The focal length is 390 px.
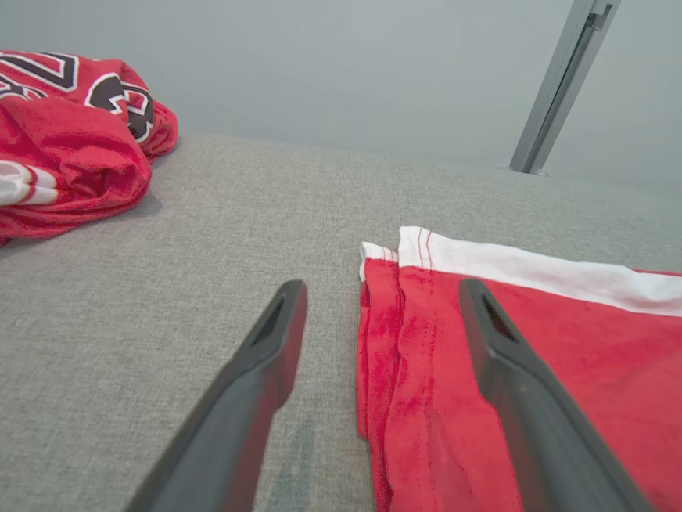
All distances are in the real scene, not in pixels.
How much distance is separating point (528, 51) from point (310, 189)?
449mm

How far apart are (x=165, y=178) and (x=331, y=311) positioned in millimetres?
168

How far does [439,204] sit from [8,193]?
246mm

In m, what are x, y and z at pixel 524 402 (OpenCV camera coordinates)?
(0.032, 0.026, 0.066)

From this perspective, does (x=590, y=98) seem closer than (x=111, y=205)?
No

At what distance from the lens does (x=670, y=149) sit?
1.985ft

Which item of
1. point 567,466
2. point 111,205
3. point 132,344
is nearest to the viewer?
point 567,466

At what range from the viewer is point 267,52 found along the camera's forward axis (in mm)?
558

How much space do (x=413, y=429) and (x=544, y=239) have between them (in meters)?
0.179

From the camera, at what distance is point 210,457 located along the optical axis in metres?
0.067

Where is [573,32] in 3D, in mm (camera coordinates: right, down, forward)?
(330, -320, 503)

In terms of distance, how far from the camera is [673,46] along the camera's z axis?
0.498 m

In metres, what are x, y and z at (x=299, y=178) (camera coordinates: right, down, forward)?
(-0.031, -0.059, 0.301)

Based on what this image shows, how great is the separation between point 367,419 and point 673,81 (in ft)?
2.347

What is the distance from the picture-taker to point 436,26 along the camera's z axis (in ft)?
1.684

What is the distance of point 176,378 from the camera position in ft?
0.548

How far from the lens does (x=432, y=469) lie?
131mm

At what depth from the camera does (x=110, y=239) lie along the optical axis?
0.748 ft

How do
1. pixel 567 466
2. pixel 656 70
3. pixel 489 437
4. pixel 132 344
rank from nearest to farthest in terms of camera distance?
pixel 567 466, pixel 489 437, pixel 132 344, pixel 656 70

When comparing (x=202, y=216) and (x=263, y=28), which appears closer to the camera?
(x=202, y=216)

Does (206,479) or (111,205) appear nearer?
(206,479)

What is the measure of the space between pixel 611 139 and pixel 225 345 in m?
0.707

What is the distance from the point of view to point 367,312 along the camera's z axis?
18.5 centimetres
